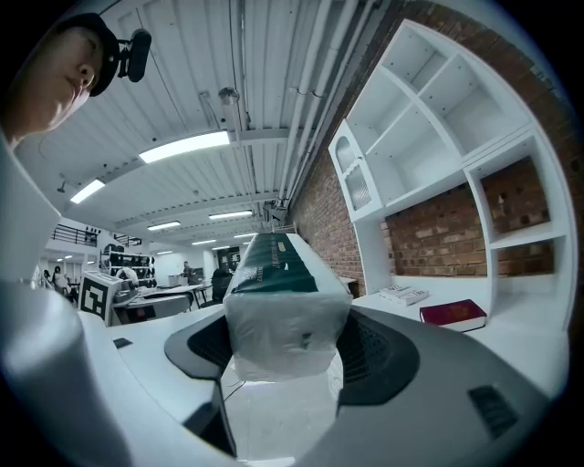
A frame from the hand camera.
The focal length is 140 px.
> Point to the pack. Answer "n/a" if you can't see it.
column 282, row 300
